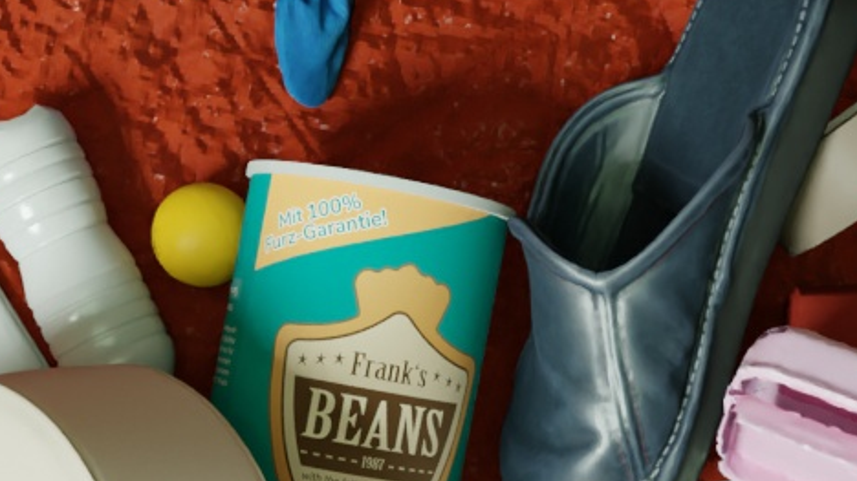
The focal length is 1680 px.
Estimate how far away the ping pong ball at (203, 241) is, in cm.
64.6
